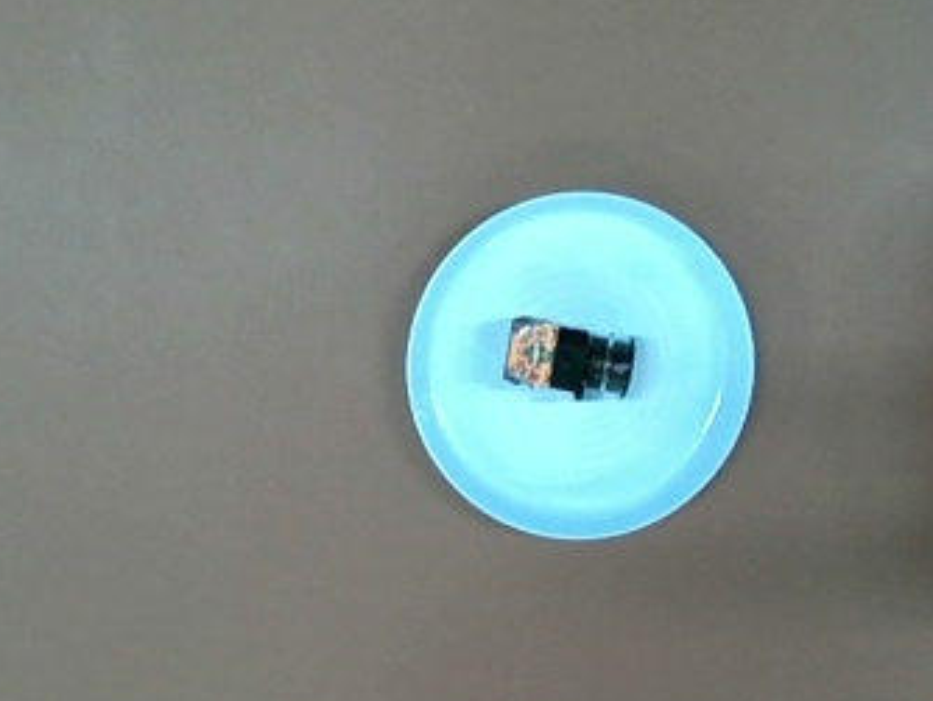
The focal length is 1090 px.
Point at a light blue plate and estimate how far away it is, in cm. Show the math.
Location: (562, 467)
Endpoints: (409, 365), (752, 365)
Span in pixels = 752 - 409 = 343 px
Physical span ≈ 18.5 cm
Distance = focal length * physical span / span in pixels = 1090 * 18.5 / 343 = 58.8 cm
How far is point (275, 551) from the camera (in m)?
0.616
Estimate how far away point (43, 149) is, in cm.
57.5
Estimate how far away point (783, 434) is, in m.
0.606
